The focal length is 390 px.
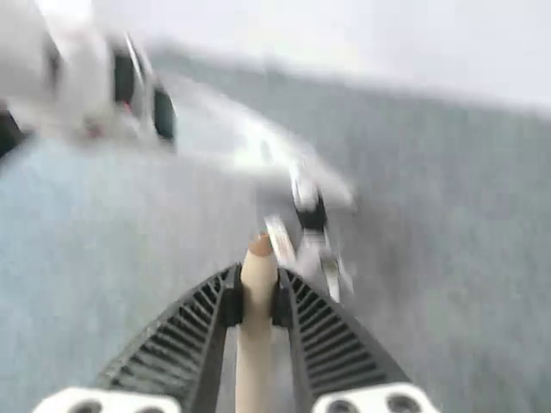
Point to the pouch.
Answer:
(233, 142)

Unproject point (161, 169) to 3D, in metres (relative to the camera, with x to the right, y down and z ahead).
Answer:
(-0.159, -0.049, 0.504)

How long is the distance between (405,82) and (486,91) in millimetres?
98

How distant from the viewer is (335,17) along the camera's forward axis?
0.50 m

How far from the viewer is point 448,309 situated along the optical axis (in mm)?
323

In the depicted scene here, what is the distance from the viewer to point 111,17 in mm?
728

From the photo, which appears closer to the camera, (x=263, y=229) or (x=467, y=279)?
(x=467, y=279)

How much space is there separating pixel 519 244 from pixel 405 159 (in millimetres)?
148

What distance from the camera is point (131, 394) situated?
0.07 m

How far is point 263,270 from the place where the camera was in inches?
4.79

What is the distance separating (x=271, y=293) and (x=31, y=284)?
39.7 cm

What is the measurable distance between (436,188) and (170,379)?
0.38 metres

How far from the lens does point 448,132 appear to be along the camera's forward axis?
460 mm

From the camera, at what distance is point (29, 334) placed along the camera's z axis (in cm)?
37.5

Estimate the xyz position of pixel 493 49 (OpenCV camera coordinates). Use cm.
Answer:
(23.2, -17.5, 43.1)

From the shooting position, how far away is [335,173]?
0.45 metres

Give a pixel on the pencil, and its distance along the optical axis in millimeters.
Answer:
(256, 330), 129 millimeters

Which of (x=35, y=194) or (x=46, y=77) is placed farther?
(x=35, y=194)

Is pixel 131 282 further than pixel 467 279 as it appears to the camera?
Yes
